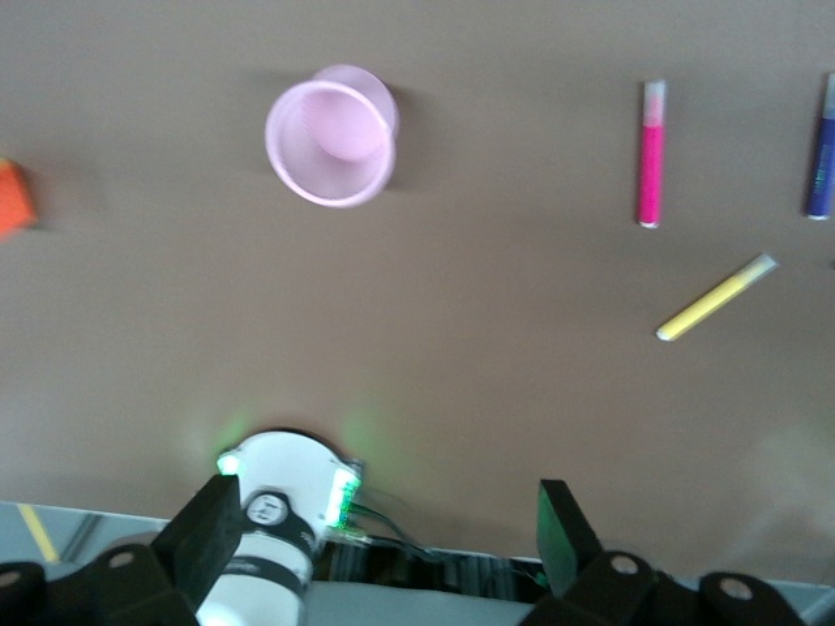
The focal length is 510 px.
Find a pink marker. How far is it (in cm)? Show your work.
Pixel: (656, 88)
Endpoints: (648, 227), (656, 81)
Size in the image = √((656 − 648)² + (227 − 81)²) = 146 px
Physical size ≈ 13.0 cm
Distance from the camera = focal length × physical size ÷ size in the image = 510 × 13.0 ÷ 146 = 45.4 cm
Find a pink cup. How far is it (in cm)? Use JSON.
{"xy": [332, 129], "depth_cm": 44.5}
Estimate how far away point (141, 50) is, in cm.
42.0
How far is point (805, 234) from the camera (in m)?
0.495
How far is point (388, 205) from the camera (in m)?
0.492
